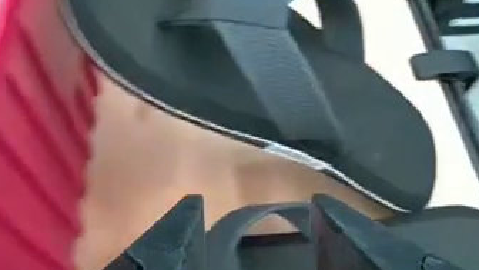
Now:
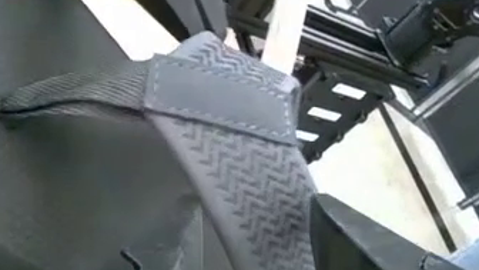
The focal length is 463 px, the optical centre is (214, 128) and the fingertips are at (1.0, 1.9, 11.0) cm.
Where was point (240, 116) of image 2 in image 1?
[254, 16]
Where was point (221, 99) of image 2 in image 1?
[245, 8]
